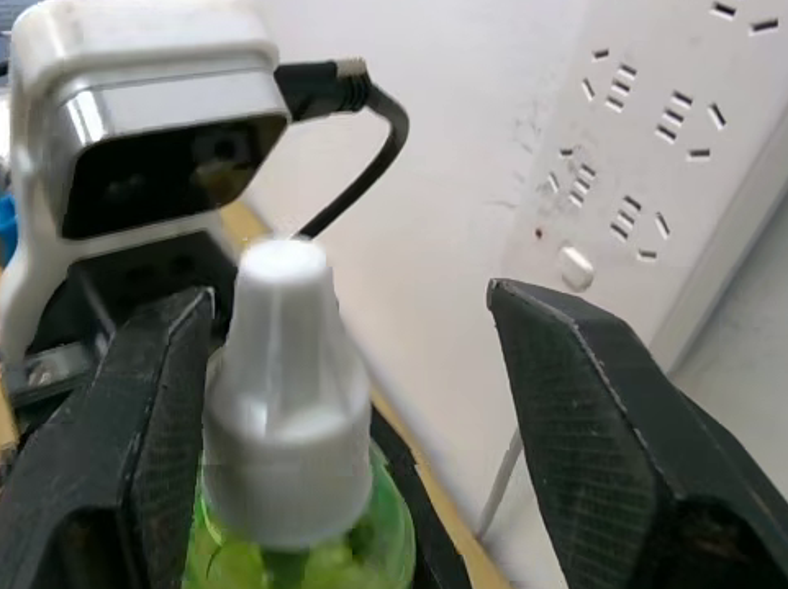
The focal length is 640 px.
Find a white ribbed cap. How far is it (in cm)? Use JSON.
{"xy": [287, 476], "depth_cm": 9.5}
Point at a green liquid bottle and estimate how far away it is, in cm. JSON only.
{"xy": [302, 534], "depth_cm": 9.8}
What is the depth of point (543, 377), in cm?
8.3
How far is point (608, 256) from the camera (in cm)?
24.9
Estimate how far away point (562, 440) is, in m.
0.077
